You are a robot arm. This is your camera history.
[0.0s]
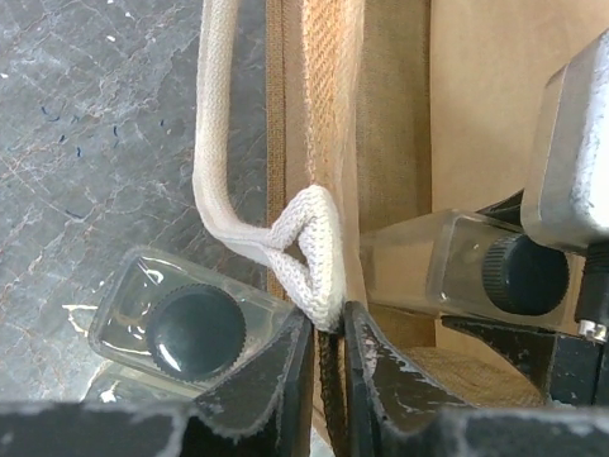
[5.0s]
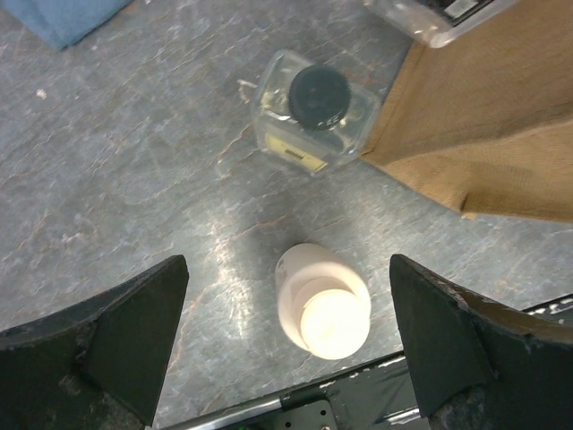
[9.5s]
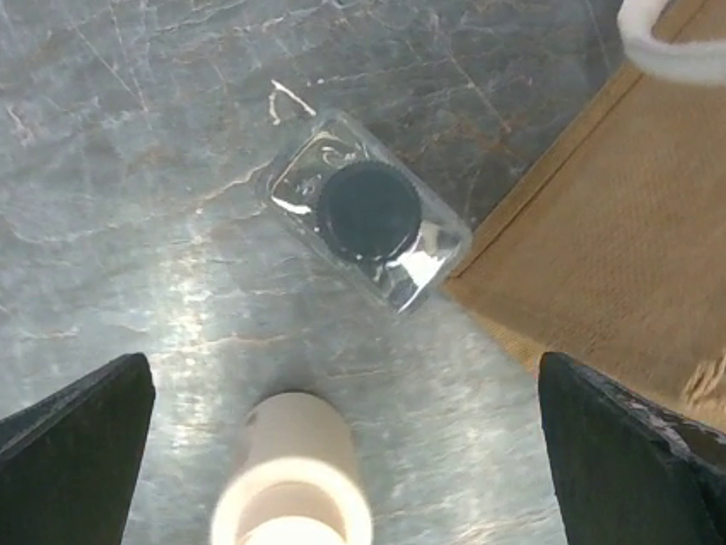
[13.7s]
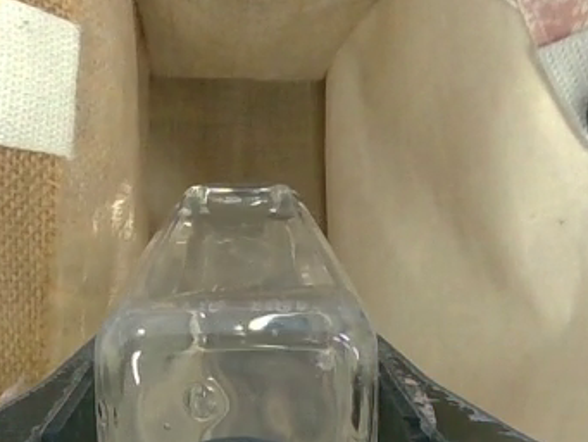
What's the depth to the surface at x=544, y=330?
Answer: Roughly 25.3 centimeters.
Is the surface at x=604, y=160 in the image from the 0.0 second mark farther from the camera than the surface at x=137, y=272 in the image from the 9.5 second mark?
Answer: No.
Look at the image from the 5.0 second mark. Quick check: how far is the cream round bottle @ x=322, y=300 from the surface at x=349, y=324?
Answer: Roughly 2.3 centimeters.
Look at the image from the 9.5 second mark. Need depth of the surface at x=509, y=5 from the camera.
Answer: Roughly 39.9 centimeters.
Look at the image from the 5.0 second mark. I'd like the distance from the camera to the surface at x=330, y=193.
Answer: Roughly 37.7 centimeters.
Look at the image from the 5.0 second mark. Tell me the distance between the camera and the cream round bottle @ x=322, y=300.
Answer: Roughly 22.4 centimeters.
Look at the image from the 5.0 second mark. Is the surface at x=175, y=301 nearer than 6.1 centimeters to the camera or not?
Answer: No.
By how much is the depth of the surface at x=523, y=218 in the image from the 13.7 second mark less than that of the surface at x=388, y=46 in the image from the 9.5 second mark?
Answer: 14.3 centimeters.
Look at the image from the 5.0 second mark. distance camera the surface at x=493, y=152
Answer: Roughly 22.9 centimeters.
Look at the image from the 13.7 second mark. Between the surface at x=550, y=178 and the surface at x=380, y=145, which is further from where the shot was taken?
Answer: The surface at x=380, y=145.
